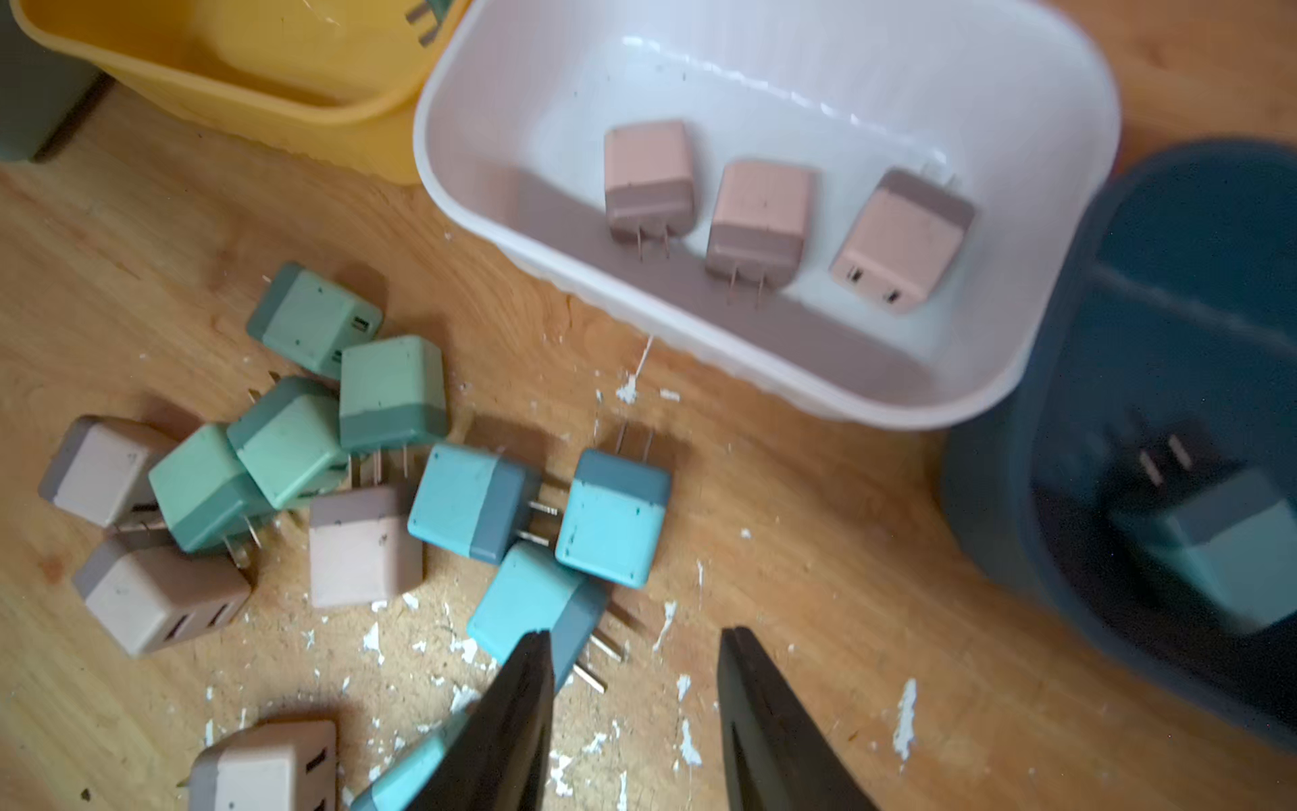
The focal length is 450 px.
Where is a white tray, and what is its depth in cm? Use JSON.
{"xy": [1018, 91], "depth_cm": 18.2}
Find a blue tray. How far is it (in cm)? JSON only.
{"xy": [996, 478], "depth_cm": 14.3}
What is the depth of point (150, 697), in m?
0.22
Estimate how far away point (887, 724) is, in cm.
18.5
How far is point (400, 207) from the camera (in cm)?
25.7
